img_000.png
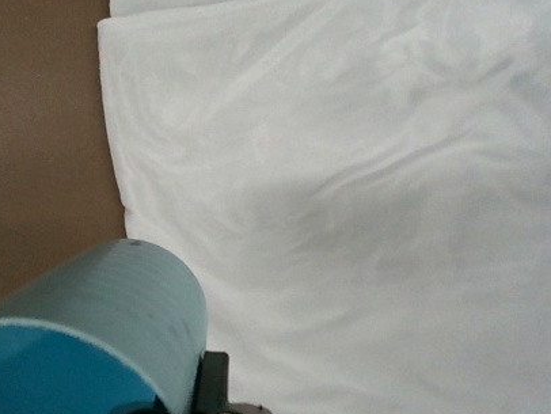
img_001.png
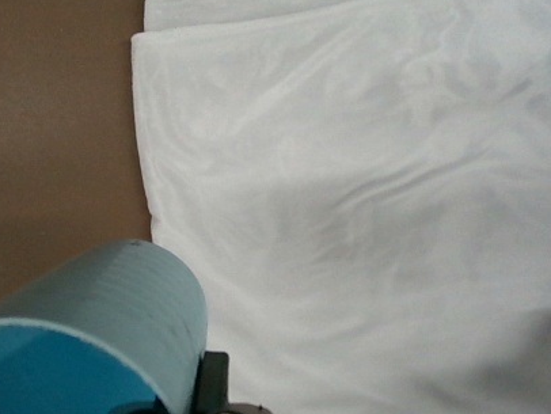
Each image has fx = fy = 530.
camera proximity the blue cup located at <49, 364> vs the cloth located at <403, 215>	blue cup
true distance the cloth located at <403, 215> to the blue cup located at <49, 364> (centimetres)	24.4
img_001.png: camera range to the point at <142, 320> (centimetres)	13.2
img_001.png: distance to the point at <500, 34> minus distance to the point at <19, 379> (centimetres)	16.6
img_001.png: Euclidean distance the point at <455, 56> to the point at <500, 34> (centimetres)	3.0
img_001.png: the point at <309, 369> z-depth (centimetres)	36.9
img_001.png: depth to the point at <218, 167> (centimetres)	34.1
